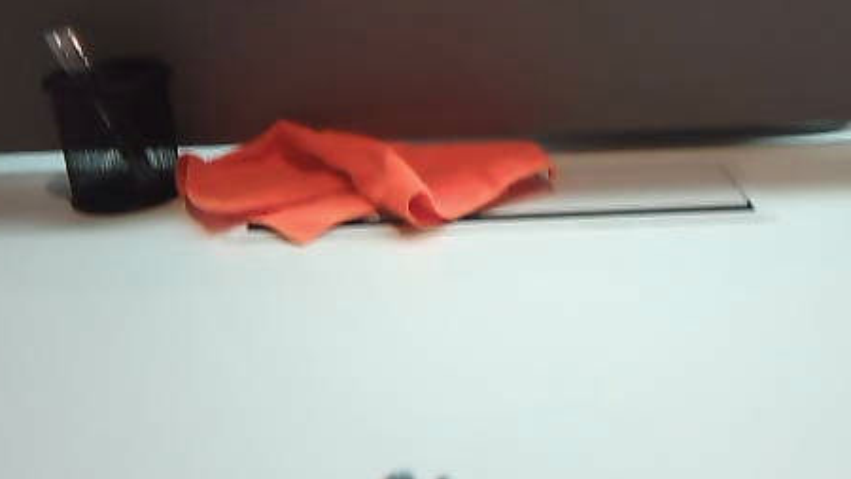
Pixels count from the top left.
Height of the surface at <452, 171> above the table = 0.019 m
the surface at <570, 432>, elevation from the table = 0.000 m
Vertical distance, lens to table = 0.263 m
